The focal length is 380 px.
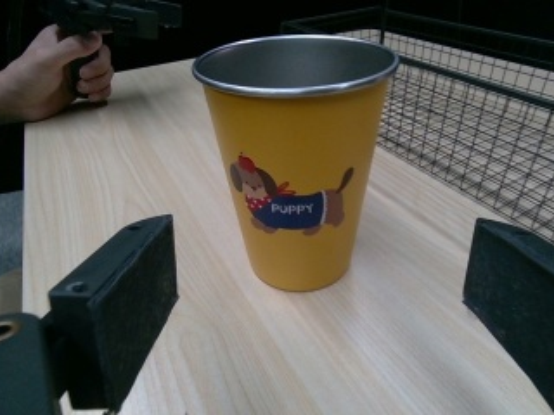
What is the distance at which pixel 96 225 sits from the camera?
25.6 centimetres

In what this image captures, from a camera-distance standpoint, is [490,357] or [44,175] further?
[44,175]

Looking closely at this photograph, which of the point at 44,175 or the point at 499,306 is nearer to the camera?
the point at 499,306

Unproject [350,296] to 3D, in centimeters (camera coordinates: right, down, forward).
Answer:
(3.8, 4.6, 19.5)

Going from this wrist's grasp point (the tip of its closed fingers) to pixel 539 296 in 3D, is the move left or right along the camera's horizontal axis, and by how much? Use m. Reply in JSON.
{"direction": "right", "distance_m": 0.041}

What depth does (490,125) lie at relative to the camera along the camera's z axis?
1.149 feet

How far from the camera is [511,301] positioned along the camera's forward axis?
0.268 feet

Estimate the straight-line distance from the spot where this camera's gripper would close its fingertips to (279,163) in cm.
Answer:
4.3

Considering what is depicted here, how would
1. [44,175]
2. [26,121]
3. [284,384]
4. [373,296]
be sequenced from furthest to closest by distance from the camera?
[26,121] > [44,175] > [373,296] > [284,384]

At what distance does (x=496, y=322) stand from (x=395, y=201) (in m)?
0.179

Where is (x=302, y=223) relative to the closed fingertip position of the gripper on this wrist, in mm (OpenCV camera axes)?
(0, -1, 53)

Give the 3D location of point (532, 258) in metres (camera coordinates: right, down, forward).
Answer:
(0.052, 0.010, 0.075)

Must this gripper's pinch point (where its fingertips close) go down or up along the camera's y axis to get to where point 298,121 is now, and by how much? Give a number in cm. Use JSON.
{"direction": "up", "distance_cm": 3.9}

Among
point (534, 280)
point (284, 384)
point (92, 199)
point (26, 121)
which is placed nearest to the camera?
point (534, 280)

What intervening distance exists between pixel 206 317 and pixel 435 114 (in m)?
0.306

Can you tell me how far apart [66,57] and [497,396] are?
1.389 ft

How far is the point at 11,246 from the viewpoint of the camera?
1.278 metres

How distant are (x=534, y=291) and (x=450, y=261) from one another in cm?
14.4

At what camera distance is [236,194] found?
0.173 metres

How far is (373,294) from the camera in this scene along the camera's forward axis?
19.5 centimetres

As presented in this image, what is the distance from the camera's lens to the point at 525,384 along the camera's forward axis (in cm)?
15.2

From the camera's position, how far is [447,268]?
8.14 inches

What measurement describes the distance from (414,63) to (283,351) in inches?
8.25

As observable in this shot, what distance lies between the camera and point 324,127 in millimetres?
135

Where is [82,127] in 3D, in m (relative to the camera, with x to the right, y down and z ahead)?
(-0.204, -0.084, 0.395)

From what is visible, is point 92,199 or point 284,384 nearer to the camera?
point 284,384

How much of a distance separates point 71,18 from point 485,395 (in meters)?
0.420
